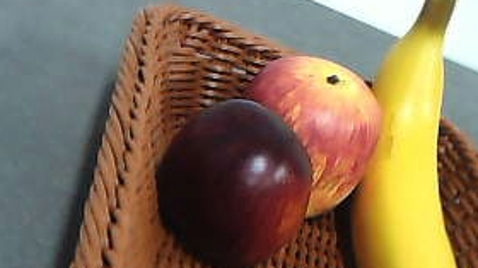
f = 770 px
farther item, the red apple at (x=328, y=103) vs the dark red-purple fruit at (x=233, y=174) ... The red apple.
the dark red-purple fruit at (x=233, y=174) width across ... 6.3 cm.
